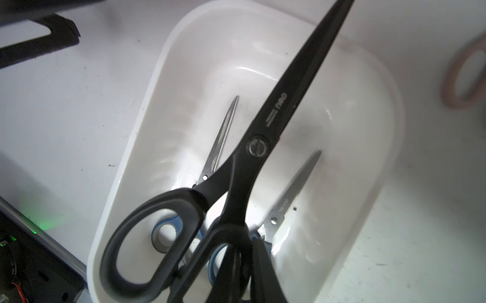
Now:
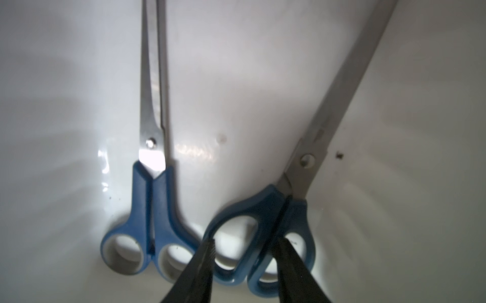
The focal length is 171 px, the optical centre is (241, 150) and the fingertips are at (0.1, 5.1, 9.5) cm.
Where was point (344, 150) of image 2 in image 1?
[297, 206]
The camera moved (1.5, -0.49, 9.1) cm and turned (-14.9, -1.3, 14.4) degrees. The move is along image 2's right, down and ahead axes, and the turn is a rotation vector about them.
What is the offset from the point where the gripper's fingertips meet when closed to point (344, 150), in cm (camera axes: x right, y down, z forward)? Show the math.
Same point in image 1: (297, 206)
Lens distortion: small
Corrected for the turn = (297, 206) rotated by (14.9, 1.3, -14.4) degrees = (305, 145)
Disparity in x = 305 - 344 = -39 px
Pixels from centre = 305 - 241 = 64 px
Depth = (focal length * move right - pixels from centre * move ahead) / disparity = (171 * 1.5 - 64 * 9.1) / (-39) = (256.5 - 582.4) / (-39) = -325.9 / (-39) = 8.4 cm
Right of the camera = (x - centre x) * depth / focal length = (344 - 241) * 8.4 / 171 = 5.1 cm
Down from the camera = (y - centre y) * depth / focal length = (150 - 150) * 8.4 / 171 = 0.0 cm
From the fingertips = (right, down, depth) - fingertips = (5.1, 0.0, 8.4) - (0.1, 5.1, 9.5) = (5.0, -5.1, -1.1) cm
Would the fingertips close on that exact spot? no
